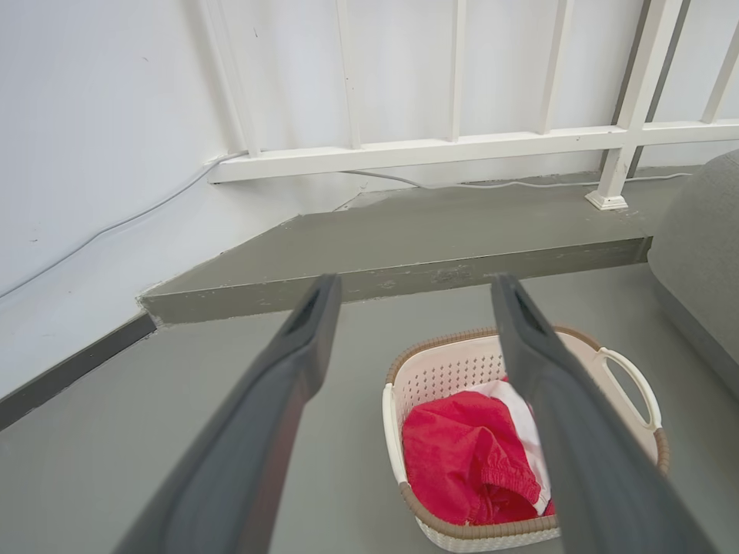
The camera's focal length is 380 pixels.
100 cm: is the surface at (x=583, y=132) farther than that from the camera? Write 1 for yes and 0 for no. 0
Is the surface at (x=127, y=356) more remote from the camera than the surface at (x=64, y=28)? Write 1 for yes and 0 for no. 1
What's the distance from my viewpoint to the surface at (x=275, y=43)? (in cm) 71.5
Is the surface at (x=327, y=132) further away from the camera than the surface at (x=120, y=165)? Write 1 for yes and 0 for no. 1
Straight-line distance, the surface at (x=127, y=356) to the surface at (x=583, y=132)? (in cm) 99.7
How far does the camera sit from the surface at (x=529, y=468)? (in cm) 44.4
